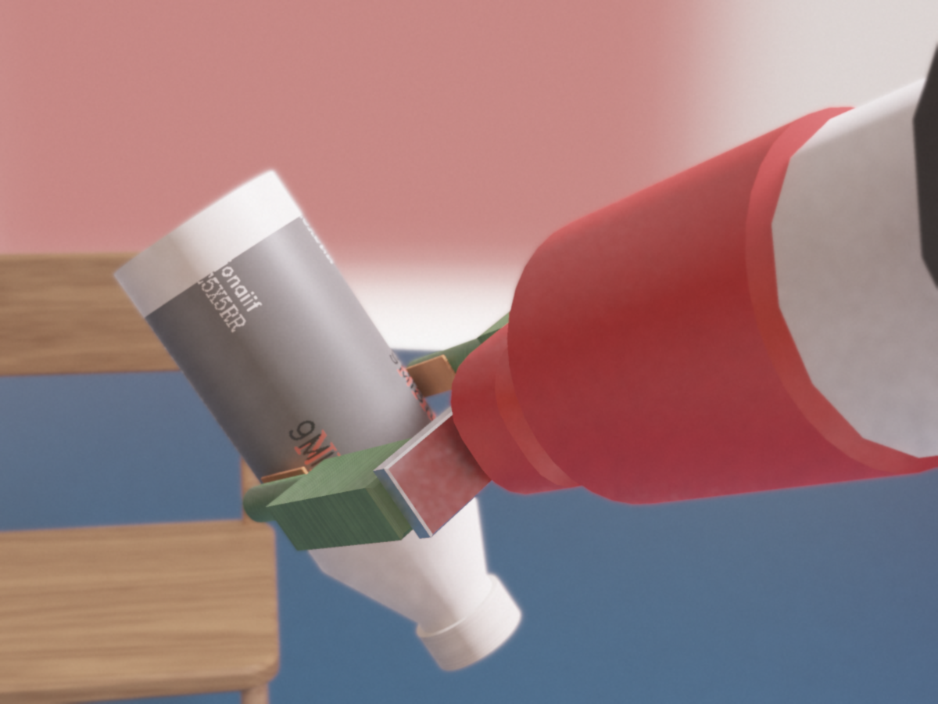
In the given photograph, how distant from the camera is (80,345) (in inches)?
62.90

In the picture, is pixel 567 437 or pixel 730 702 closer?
pixel 567 437

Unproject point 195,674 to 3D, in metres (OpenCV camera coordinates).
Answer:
(-0.300, 0.354, 1.321)

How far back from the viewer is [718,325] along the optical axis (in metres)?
0.184

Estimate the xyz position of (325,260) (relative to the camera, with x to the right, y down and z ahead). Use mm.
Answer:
(-42, -26, 348)

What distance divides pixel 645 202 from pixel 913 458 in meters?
0.063

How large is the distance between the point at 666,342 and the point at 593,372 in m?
0.020

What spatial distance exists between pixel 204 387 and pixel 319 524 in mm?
80

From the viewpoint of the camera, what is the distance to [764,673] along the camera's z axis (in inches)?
87.37

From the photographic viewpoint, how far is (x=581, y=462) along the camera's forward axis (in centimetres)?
22.8

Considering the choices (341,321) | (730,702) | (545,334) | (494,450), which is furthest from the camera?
(730,702)

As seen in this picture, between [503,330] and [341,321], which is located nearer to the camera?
[503,330]

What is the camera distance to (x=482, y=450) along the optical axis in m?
0.249

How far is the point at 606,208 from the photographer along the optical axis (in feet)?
0.754

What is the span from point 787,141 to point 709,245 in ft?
0.067

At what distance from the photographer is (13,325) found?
157.6 cm

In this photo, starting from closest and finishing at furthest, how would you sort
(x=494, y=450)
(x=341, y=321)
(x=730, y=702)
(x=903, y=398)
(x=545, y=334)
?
1. (x=903, y=398)
2. (x=545, y=334)
3. (x=494, y=450)
4. (x=341, y=321)
5. (x=730, y=702)

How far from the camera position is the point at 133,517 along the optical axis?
284.9 cm

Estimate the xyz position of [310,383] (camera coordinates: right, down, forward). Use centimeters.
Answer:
(-4.4, 0.9, 33.4)

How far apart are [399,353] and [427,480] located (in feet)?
13.158

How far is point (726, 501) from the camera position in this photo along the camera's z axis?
3008 millimetres

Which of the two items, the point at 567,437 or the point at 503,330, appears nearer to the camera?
the point at 567,437
